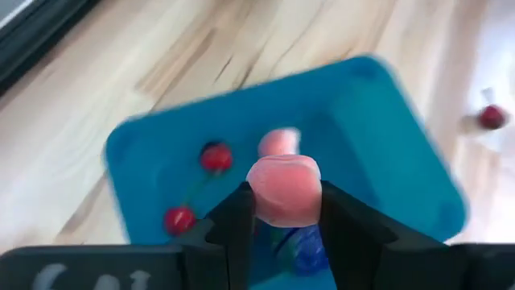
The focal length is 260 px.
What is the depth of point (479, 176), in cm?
24.3
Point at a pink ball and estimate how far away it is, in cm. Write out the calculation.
Position in the image: (283, 176)
Opposite edges: (284, 155), (284, 226)
Span in the image = 226 - 155 = 71 px
Real span ≈ 2.7 cm
Depth = focal length × real span / span in the image = 260 × 2.7 / 71 = 9.9 cm
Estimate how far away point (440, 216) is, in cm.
16.7
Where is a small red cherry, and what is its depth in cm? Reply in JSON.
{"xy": [179, 216], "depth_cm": 16.7}
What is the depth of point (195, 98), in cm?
21.8
